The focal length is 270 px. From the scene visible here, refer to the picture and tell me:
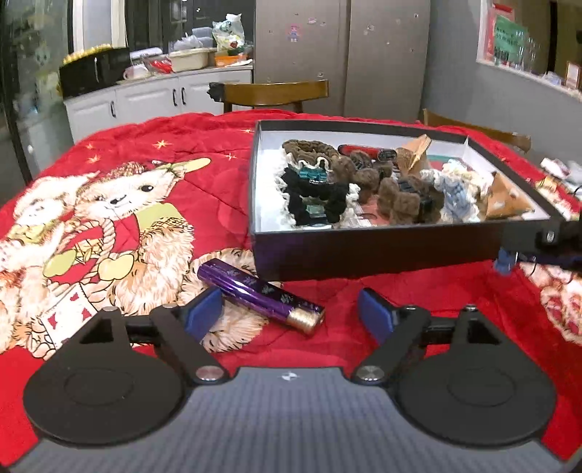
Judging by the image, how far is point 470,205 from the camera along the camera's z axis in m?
0.19

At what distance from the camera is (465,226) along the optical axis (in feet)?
0.52

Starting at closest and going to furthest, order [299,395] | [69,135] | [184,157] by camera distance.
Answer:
1. [299,395]
2. [184,157]
3. [69,135]

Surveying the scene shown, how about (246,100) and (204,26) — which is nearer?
(246,100)

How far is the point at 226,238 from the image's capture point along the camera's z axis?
0.680ft

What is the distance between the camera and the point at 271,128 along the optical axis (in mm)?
322

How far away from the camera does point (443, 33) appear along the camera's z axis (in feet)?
3.35

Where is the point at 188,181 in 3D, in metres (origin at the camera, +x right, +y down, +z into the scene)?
(-0.114, -0.053, 0.283)

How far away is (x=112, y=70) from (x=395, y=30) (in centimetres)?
173.6

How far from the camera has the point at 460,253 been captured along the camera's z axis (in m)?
0.18

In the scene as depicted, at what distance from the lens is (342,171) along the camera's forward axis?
231 mm

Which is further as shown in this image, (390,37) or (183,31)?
(183,31)

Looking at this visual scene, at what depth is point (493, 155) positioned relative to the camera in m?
0.30

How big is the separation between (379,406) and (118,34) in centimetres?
239.9

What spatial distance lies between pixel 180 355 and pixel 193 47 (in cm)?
184.1

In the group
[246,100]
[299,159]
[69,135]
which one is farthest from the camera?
[69,135]

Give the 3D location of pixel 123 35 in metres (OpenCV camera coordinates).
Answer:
(-1.303, -1.503, 1.392)

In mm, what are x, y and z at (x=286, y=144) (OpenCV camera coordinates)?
(-6, -87, 273)

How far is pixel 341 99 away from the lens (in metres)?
1.27

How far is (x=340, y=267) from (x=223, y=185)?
15.9 cm

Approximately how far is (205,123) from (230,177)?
197 millimetres

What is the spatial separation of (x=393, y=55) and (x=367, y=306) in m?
1.46

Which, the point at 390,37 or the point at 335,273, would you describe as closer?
the point at 335,273
